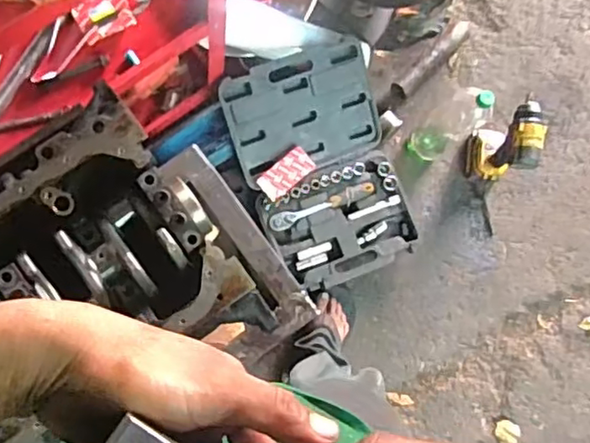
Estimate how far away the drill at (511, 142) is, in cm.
133.8
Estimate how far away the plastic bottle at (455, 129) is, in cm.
130.6
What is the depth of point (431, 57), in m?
1.419
